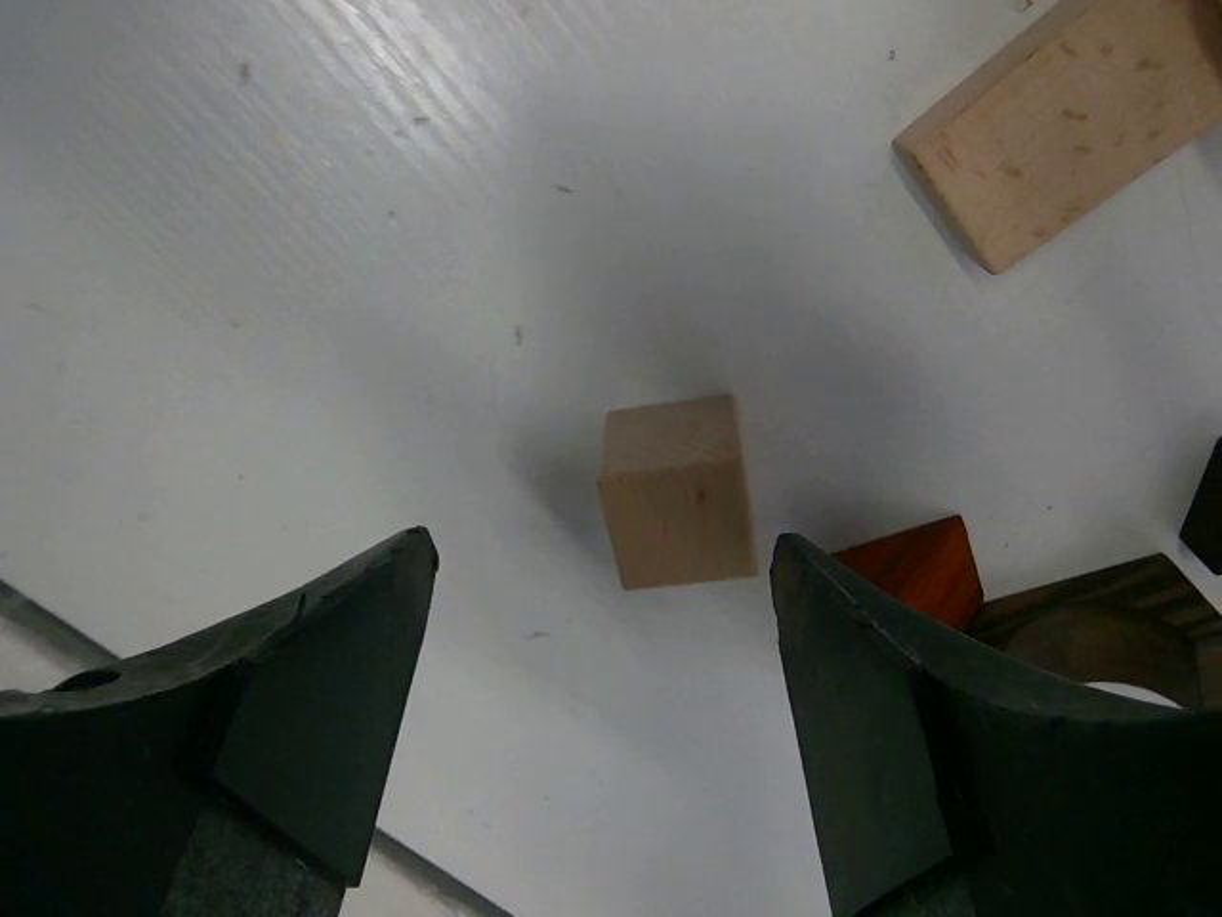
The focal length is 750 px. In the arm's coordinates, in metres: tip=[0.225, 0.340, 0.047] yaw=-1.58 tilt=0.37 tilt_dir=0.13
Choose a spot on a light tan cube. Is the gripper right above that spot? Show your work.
Light tan cube: pixel (676, 491)
Where the gripper would land: (602, 529)
Offset right in the picture ≈ 0.016 m
Offset up in the picture ≈ 0.009 m
Picture right, in the arm's axes = (cos(yaw), sin(yaw)) = (cos(-1.58), sin(-1.58)) = (-0.009, -1.000)
Picture up, in the arm's axes = (-sin(yaw), cos(yaw)) = (1.000, -0.009)
Move = offset right * picture right + offset up * picture up = 0.016 * (-0.009, -1.000) + 0.009 * (1.000, -0.009) = (0.009, -0.016) m
Goal = tip + move = (0.225, 0.340) + (0.009, -0.016) = (0.234, 0.324) m
Length of the move = sqrt(0.009^2 + (-0.016)^2) = 0.018 m
Lined up (within 0.02 m)? 0.018 < 0.02, so yes
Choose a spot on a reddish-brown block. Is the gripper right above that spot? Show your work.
Reddish-brown block: pixel (917, 572)
Where the gripper would land: (602, 529)
Offset right in the picture ≈ 0.073 m
Offset up in the picture ≈ -0.023 m
Picture right, in the arm's axes = (cos(yaw), sin(yaw)) = (cos(-1.58), sin(-1.58)) = (-0.009, -1.000)
Picture up, in the arm's axes = (-sin(yaw), cos(yaw)) = (1.000, -0.009)
Move = offset right * picture right + offset up * picture up = 0.073 * (-0.009, -1.000) + (-0.023) * (1.000, -0.009) = (-0.024, -0.073) m
Goal = tip + move = (0.225, 0.340) + (-0.024, -0.073) = (0.201, 0.267) m
Length of the move = sqrt((-0.024)^2 + (-0.073)^2) = 0.077 m
Lined up (within 0.02 m)? 0.077 >= 0.02, so no
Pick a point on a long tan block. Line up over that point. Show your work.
Long tan block: pixel (1060, 127)
Where the gripper would land: (602, 529)
Offset right in the picture ≈ 0.078 m
Offset up in the picture ≈ 0.075 m
Picture right, in the arm's axes = (cos(yaw), sin(yaw)) = (cos(-1.58), sin(-1.58)) = (-0.009, -1.000)
Picture up, in the arm's axes = (-sin(yaw), cos(yaw)) = (1.000, -0.009)
Move = offset right * picture right + offset up * picture up = 0.078 * (-0.009, -1.000) + 0.075 * (1.000, -0.009) = (0.074, -0.079) m
Goal = tip + move = (0.225, 0.340) + (0.074, -0.079) = (0.299, 0.261) m
Length of the move = sqrt(0.074^2 + (-0.079)^2) = 0.108 m
Lined up already (within 0.02 m)? 0.108 >= 0.02, so no
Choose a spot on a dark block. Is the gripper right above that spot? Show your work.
Dark block: pixel (1116, 621)
Where the gripper would land: (602, 529)
Offset right in the picture ≈ 0.123 m
Offset up in the picture ≈ -0.036 m
Picture right, in the arm's axes = (cos(yaw), sin(yaw)) = (cos(-1.58), sin(-1.58)) = (-0.009, -1.000)
Picture up, in the arm's axes = (-sin(yaw), cos(yaw)) = (1.000, -0.009)
Move = offset right * picture right + offset up * picture up = 0.123 * (-0.009, -1.000) + (-0.036) * (1.000, -0.009) = (-0.037, -0.123) m
Goal = tip + move = (0.225, 0.340) + (-0.037, -0.123) = (0.188, 0.217) m
Length of the move = sqrt((-0.037)^2 + (-0.123)^2) = 0.128 m
Lined up (within 0.02 m)? 0.128 >= 0.02, so no
